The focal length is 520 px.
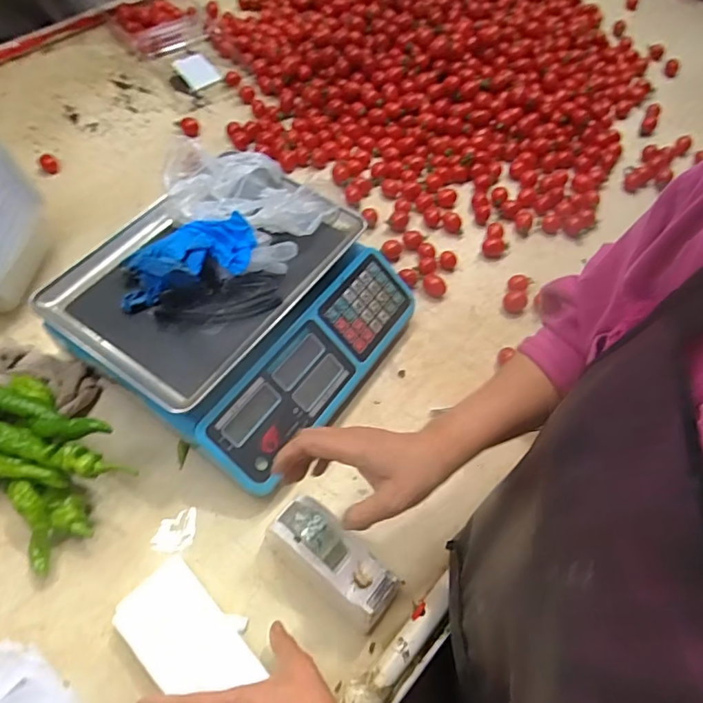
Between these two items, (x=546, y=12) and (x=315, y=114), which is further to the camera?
(x=546, y=12)

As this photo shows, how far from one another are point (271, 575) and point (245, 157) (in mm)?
488

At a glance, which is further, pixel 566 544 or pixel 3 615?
pixel 3 615

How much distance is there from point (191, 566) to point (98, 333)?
0.872 feet

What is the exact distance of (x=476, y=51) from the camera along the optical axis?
976 millimetres

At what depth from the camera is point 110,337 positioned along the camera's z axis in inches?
22.05

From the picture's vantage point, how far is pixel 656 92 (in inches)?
40.30

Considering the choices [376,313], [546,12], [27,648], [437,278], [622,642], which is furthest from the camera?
[546,12]

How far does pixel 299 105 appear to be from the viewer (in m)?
0.968

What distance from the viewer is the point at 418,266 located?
76.9 cm

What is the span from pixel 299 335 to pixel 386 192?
37.1 centimetres

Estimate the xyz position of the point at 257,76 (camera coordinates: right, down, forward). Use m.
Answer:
(-0.182, -0.531, 1.009)

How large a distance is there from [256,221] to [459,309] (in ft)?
1.008

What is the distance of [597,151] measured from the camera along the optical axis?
2.998 ft

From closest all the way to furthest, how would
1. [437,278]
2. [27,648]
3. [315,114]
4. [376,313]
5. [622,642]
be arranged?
1. [622,642]
2. [27,648]
3. [376,313]
4. [437,278]
5. [315,114]

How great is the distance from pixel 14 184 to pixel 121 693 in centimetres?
63.3

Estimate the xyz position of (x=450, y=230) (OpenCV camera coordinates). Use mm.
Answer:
(156, -191, 826)

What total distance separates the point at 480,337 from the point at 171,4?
995 millimetres

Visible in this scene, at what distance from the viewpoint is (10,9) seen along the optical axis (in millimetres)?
1053

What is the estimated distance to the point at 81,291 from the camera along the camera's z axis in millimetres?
585

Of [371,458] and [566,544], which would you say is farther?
[371,458]

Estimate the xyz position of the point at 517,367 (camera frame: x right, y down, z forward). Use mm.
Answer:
(150, 15, 472)

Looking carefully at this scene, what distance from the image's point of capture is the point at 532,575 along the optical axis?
0.301 meters
